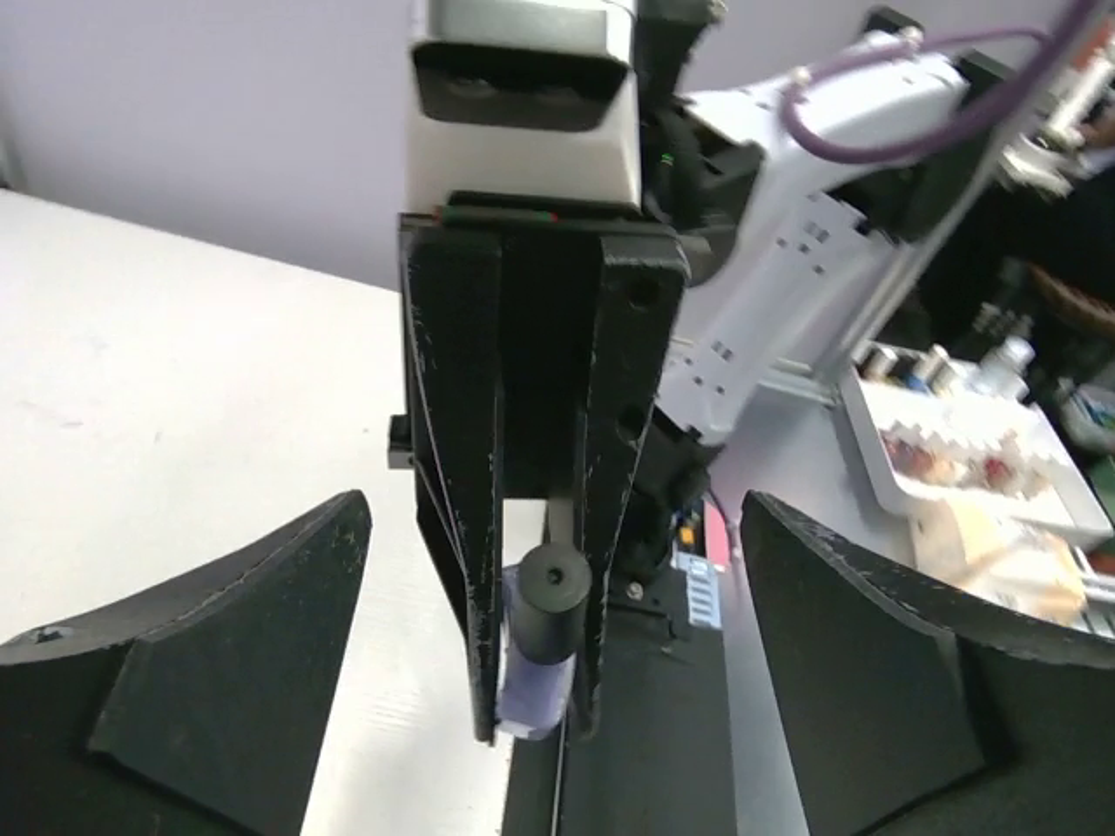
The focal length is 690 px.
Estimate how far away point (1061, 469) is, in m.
0.778
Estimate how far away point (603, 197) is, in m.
0.171
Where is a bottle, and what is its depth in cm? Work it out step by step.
Pixel: (997, 378)
Opposite edges: (993, 396), (1008, 339)
Span in pixels = √((1008 − 993)² + (396 − 339)²) = 59 px
Physical span ≈ 7.5 cm
Depth = focal length × physical span / span in pixels = 690 × 7.5 / 59 = 87.7 cm
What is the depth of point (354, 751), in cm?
46.1
